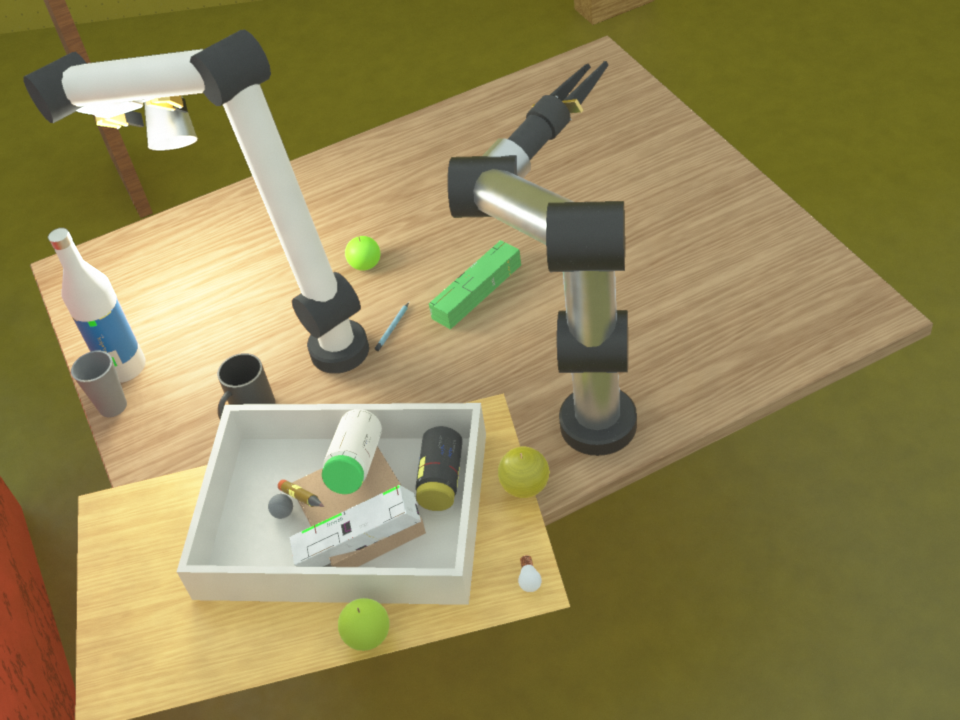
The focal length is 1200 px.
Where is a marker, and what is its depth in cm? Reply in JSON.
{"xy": [299, 493], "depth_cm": 173.2}
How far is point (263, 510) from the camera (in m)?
1.808
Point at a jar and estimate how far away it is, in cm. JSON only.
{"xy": [438, 468], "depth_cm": 174.8}
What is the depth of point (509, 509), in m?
1.763
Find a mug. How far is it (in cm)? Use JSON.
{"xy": [240, 376], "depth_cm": 194.6}
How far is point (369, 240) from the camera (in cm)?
211.4
